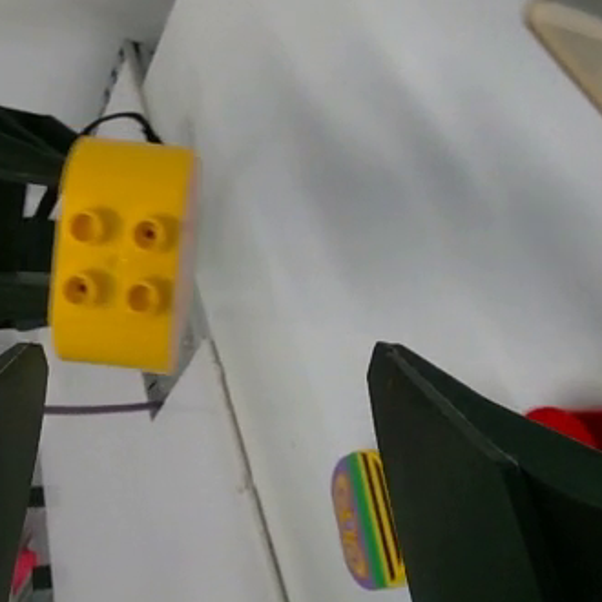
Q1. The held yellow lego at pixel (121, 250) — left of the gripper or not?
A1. yes

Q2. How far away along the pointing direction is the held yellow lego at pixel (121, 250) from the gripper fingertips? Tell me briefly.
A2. Still 3.4 centimeters.

